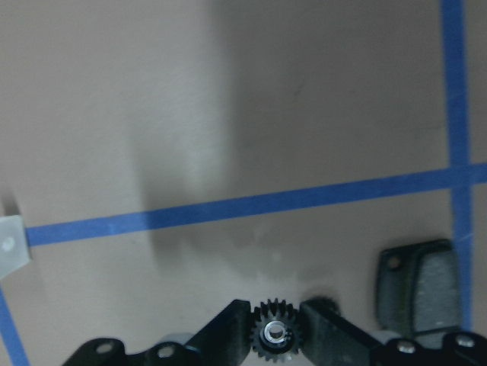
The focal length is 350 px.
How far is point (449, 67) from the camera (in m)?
0.16
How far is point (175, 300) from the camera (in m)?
0.18
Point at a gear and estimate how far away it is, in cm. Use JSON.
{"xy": [276, 338], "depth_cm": 13.3}
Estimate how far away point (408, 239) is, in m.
0.18
